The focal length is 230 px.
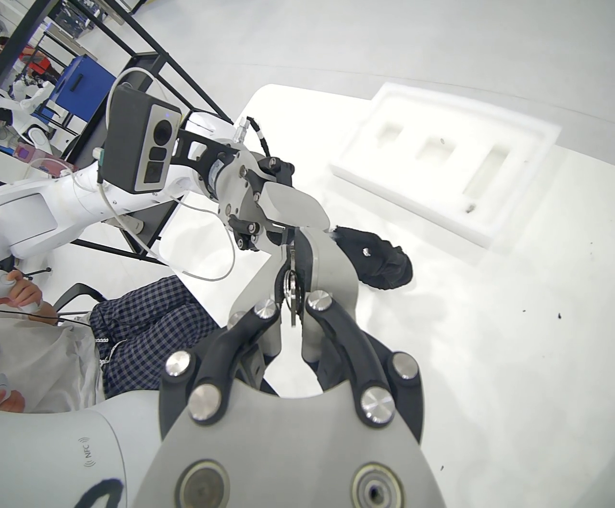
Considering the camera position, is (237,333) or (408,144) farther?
(408,144)

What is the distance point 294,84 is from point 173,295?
146.3 cm

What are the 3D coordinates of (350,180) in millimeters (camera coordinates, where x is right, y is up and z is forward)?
(96, 122, 452)

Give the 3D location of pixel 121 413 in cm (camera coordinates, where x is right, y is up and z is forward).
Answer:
(-26.2, -25.1, 31.0)

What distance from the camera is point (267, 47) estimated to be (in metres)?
1.733

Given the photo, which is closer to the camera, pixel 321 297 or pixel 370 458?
pixel 370 458

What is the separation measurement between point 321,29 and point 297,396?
6.962ft

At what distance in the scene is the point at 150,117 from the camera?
0.146 metres

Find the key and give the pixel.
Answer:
[289,288]

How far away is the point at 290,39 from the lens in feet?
5.406

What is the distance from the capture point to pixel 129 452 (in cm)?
26.9

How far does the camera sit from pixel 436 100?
0.396 meters

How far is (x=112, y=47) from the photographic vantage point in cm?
314.5

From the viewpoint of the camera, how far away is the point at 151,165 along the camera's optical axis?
6.56 inches

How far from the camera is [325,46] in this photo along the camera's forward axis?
4.819 ft

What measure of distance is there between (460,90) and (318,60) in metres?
0.910

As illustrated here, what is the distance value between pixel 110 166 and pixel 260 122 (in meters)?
0.549

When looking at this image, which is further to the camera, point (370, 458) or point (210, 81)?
point (210, 81)
